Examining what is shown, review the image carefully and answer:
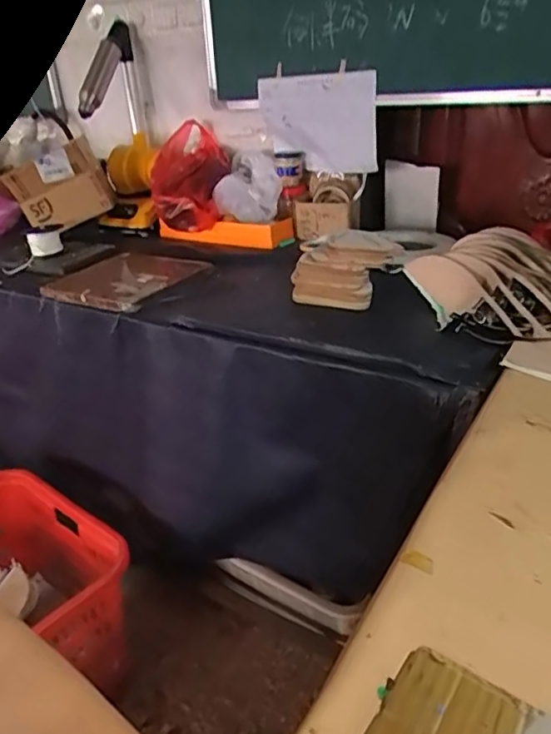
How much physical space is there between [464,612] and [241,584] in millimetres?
997

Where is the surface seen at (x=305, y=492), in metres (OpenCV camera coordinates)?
(0.050, 0.205, 0.927)

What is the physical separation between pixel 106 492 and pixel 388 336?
76.3 centimetres

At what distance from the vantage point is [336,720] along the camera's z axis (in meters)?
0.326

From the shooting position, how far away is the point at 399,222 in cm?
139.4

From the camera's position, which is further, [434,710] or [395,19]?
[395,19]

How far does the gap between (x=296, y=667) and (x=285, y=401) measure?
658 mm

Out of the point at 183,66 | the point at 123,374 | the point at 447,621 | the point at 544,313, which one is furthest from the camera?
the point at 183,66

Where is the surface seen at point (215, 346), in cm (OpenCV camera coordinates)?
(-9.6, -3.2, 89.7)

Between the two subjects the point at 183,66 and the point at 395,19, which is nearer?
the point at 395,19

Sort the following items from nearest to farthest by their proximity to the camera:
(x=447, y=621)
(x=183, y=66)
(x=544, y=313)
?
(x=447, y=621) < (x=544, y=313) < (x=183, y=66)

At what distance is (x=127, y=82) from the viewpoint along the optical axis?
1.508 m

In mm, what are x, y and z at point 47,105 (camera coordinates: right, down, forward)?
(-676, -778, 1679)

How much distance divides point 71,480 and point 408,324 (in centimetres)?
86.3

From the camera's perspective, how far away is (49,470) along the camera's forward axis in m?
1.298

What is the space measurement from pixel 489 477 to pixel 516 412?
126mm

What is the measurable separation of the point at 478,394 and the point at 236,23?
105.4 centimetres

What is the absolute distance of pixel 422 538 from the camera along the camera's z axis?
17.34 inches

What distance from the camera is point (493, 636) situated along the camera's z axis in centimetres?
37.5

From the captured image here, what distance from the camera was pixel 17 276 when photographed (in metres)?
1.236

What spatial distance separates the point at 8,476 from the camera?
127.4 centimetres

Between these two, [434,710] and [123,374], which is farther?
[123,374]

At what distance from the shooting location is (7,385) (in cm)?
132.9
